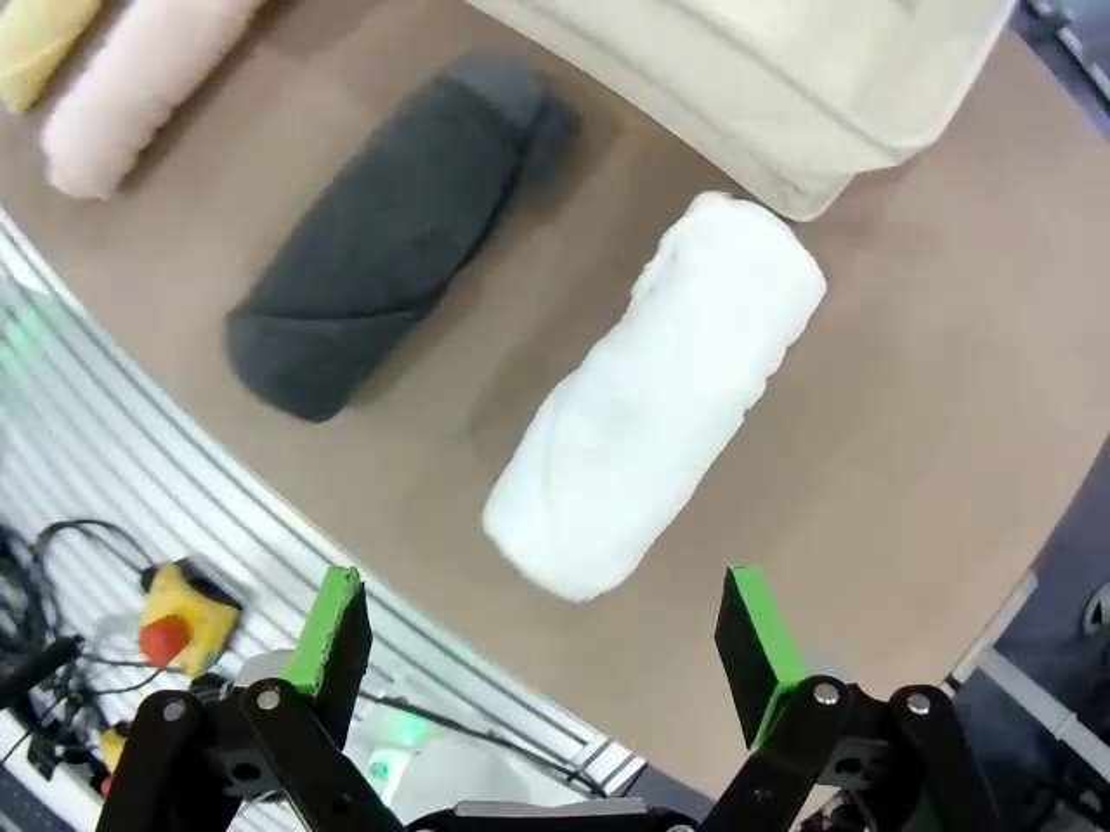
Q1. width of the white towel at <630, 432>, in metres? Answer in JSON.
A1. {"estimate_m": 0.078}

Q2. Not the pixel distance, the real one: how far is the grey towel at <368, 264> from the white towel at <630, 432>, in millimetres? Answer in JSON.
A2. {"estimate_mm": 144}

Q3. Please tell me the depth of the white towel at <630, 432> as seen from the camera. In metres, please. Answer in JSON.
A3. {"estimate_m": 0.282}

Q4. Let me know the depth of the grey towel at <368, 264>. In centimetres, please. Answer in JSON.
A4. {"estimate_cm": 27.7}

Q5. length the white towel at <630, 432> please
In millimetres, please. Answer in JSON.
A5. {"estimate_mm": 204}

